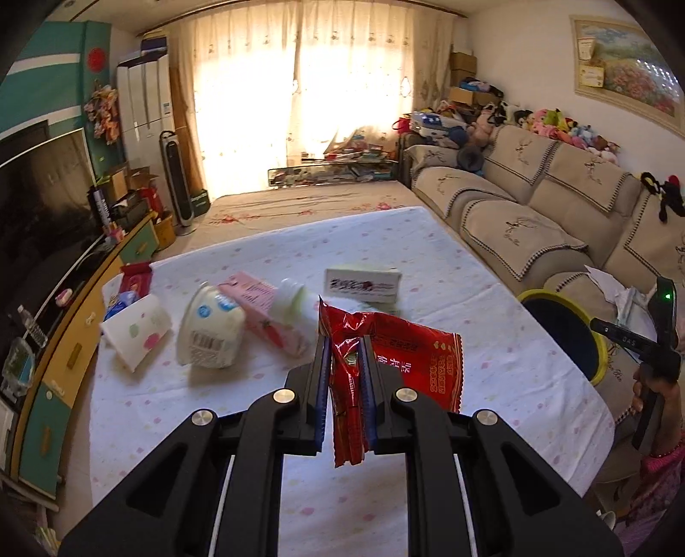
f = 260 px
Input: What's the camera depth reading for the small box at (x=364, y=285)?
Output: 25 cm
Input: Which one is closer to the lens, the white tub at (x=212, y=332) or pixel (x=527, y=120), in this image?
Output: the white tub at (x=212, y=332)
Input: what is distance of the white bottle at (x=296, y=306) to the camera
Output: 22 cm
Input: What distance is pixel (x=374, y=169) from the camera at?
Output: 240 cm
